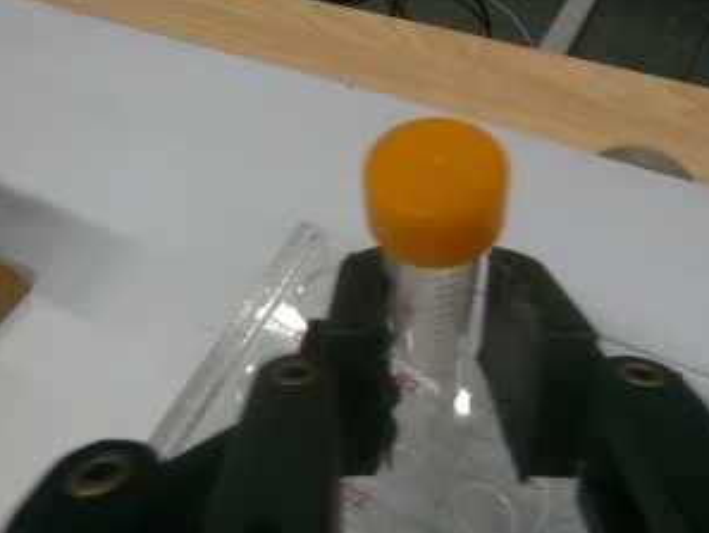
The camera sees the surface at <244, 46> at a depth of 33.9cm.
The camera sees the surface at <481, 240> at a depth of 6.5cm.
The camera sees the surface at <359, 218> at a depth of 22.4cm.
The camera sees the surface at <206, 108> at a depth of 27.4cm.
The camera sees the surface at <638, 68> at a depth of 118.5cm.
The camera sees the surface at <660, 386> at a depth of 6.4cm.
